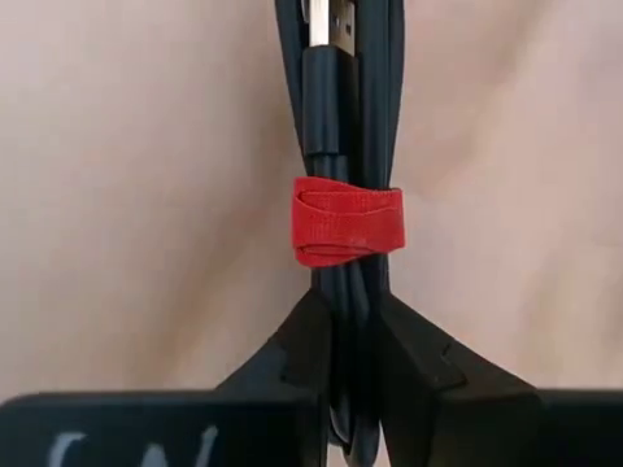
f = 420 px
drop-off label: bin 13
Camera distance of the point at 56,352? Answer in cm.
10.3

Order the red strap seen at 347,221 and the point at 486,239 by distance to the camera: which is closest?
red strap seen at 347,221

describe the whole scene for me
A bundled black cable is held between two black gripper fingers at the bottom of the view. A fabric strap in red wraps around the bundle, and a metal USB connector shows near the top. The background is a blurry, pale tan surface.

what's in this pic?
A black gripper is pinching a bundled black USB cable tied with a red strap, over a light tan surface.

What's the depth of the point at 248,249 in this frame? Answer in cm.
11.7

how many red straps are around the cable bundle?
There is one red strap.

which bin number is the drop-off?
Bin 13.

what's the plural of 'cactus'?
The plural of 'cactus' is 'cacti', though 'cactuses' is also accepted.

